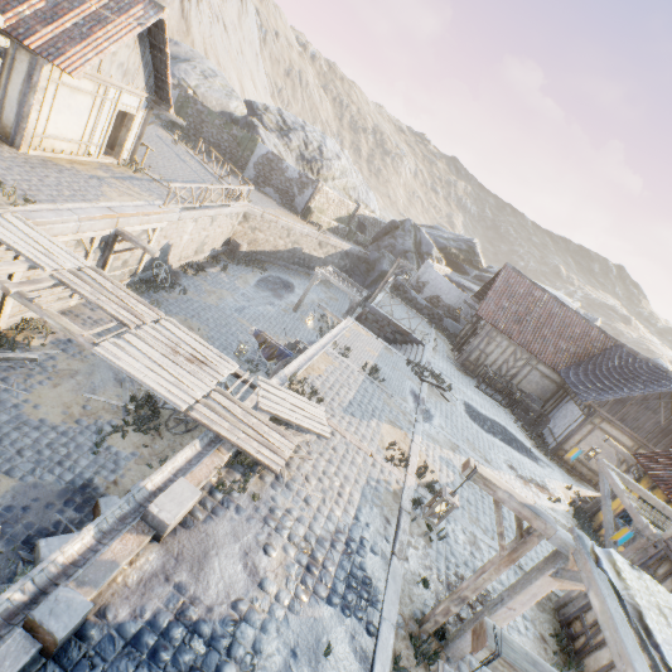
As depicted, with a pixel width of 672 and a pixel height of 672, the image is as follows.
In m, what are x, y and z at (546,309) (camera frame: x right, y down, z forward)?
(12.13, -1.49, 23.10)

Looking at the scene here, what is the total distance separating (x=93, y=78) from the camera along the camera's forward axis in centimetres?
1411

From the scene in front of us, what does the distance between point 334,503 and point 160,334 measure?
5.21 metres

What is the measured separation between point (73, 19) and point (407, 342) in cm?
1883

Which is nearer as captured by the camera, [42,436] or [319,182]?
[42,436]

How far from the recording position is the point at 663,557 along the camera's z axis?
25.5 feet

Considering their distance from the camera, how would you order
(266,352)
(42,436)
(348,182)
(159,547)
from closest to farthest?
(159,547) < (42,436) < (266,352) < (348,182)

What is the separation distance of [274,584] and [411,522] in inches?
158

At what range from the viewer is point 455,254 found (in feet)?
141

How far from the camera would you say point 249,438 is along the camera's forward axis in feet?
25.4

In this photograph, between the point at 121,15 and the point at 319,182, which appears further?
the point at 319,182

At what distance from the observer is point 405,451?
11333 millimetres

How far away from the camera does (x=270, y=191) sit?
33.5 m

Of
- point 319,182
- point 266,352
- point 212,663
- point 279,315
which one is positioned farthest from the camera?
point 319,182

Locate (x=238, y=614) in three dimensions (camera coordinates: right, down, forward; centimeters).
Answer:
(-128, 369, 524)

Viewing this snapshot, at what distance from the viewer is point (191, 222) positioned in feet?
62.8

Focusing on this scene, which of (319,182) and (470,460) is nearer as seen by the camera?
(470,460)

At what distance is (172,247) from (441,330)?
18.1 metres

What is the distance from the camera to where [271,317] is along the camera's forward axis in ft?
73.1

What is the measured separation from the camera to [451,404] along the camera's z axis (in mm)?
16954

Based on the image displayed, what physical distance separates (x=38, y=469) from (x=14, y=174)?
8.53 m

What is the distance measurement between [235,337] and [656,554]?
616 inches

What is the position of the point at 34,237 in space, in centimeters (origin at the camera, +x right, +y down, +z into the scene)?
(-676, -220, 922)
